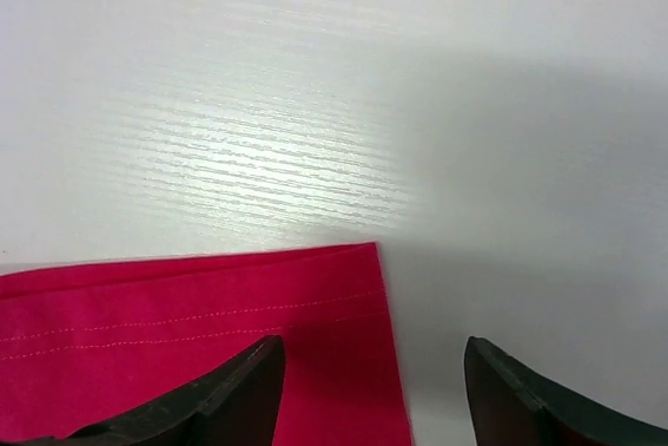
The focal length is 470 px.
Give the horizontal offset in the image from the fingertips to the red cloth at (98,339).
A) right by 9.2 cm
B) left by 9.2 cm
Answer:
B
